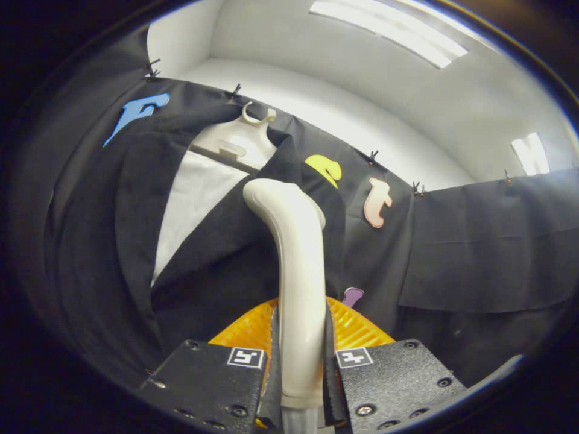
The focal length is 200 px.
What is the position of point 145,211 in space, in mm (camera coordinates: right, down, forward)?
(-154, -9, 170)

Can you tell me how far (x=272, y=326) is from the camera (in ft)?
0.304

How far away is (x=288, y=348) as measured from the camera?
87mm

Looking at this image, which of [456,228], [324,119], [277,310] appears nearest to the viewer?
[277,310]

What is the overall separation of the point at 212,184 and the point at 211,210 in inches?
1.70

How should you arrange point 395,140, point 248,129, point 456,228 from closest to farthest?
point 248,129 < point 456,228 < point 395,140

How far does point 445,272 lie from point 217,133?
3.383 feet

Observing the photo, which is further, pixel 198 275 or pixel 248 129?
pixel 248 129

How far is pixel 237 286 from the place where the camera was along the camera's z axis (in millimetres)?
180

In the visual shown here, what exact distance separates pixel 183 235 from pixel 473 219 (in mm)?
1091

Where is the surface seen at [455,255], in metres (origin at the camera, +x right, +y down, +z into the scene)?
(0.772, 0.198, 0.666)

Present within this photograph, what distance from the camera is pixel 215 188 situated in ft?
0.718

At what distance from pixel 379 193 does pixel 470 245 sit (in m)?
0.551

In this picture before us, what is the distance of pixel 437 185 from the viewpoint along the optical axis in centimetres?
123.8

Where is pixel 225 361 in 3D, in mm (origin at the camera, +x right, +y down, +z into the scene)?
(-27, 64, 54)

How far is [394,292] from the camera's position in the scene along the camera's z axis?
845mm

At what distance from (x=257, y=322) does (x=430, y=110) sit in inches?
77.86

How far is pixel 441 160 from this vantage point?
1.428m

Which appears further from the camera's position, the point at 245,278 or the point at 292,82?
the point at 292,82

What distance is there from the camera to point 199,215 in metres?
0.200

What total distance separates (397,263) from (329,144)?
0.772 meters

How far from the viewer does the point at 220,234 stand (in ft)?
0.613

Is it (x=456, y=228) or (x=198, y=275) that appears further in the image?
(x=456, y=228)
